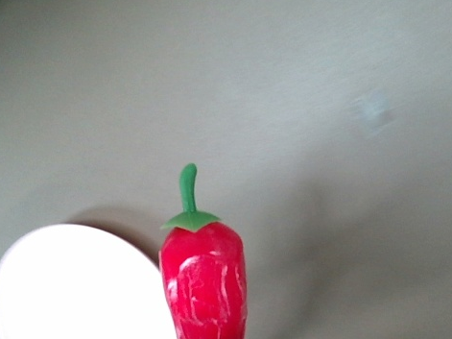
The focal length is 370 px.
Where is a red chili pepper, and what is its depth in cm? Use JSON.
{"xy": [202, 251], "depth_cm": 12.4}
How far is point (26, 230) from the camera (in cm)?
36.5
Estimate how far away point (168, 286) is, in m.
0.128
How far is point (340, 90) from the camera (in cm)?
28.0
